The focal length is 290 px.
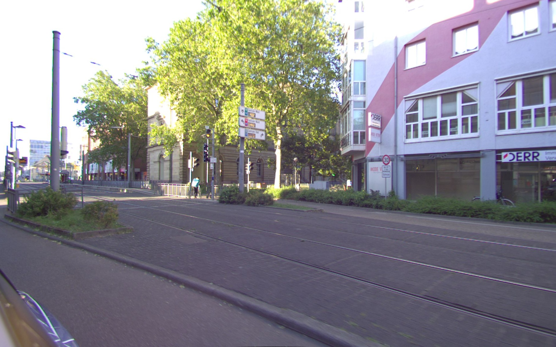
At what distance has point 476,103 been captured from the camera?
17.5m

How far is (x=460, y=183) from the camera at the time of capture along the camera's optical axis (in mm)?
18343

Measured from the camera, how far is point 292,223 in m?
10.1

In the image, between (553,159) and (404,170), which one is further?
(404,170)

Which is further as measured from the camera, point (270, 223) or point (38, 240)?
point (270, 223)

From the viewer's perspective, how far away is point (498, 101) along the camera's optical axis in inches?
548

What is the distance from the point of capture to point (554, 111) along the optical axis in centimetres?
1294

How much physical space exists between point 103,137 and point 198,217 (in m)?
53.1

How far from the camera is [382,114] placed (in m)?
18.1

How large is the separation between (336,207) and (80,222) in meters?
13.8

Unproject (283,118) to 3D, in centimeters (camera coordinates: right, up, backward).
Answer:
(84, 464, -2569)

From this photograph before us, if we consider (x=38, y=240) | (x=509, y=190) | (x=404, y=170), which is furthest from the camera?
(x=509, y=190)

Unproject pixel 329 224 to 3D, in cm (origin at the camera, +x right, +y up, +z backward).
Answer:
(193, -175, -1001)

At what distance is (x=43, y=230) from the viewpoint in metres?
7.62

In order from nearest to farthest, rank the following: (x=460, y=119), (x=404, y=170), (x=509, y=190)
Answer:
(x=460, y=119)
(x=404, y=170)
(x=509, y=190)

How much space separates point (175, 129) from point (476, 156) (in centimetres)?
2935

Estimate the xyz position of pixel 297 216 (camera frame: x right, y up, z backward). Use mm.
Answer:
(988, -1801, -12098)

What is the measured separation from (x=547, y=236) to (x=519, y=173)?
1275cm

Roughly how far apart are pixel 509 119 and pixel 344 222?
12.8 m

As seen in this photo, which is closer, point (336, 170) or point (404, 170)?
point (404, 170)

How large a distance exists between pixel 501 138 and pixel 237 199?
520 inches

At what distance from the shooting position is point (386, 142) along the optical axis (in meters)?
17.9

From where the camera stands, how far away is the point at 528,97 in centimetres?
1319
